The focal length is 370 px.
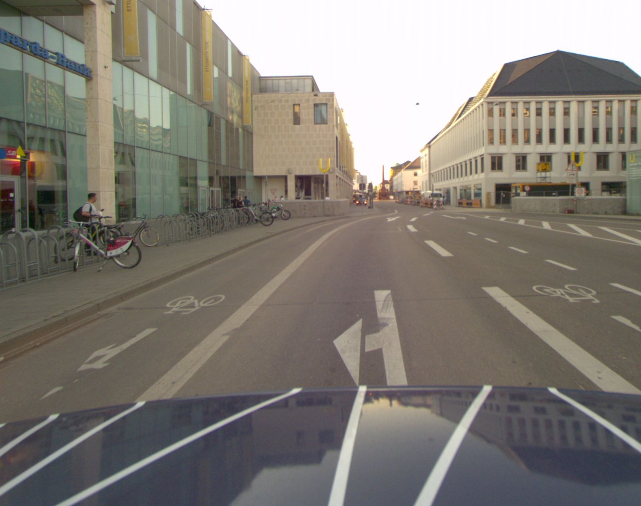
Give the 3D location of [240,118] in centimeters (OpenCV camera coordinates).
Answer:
(-838, -1451, 3945)

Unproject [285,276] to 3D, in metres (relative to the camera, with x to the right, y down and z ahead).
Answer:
(-0.67, 0.44, 7.97)

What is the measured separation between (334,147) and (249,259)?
35.4 meters

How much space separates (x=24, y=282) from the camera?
25.0 feet

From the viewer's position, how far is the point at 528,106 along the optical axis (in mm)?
39353

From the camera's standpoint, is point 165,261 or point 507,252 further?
point 165,261

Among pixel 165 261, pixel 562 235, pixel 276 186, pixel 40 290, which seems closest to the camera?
pixel 40 290

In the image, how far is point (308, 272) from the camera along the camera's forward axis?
26.9 feet

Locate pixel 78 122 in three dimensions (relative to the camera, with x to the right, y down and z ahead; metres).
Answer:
(-11.39, -6.31, 18.41)

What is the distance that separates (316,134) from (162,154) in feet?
70.8

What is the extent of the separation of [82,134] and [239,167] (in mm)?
26692

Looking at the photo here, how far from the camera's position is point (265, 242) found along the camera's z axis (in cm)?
1371

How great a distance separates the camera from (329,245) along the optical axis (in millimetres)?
12209

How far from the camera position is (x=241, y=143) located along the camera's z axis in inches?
1749

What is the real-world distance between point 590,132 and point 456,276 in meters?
45.6

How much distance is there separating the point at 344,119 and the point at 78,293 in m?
45.0

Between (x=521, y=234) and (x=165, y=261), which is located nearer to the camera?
(x=165, y=261)

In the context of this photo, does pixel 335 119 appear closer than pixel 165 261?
No

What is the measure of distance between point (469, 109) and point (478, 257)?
45421 mm

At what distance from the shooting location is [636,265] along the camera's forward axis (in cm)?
671

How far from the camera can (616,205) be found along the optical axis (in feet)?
73.5

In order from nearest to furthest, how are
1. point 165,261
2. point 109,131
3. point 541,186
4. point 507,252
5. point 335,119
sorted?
1. point 507,252
2. point 165,261
3. point 109,131
4. point 541,186
5. point 335,119

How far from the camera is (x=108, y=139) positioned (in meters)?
15.6
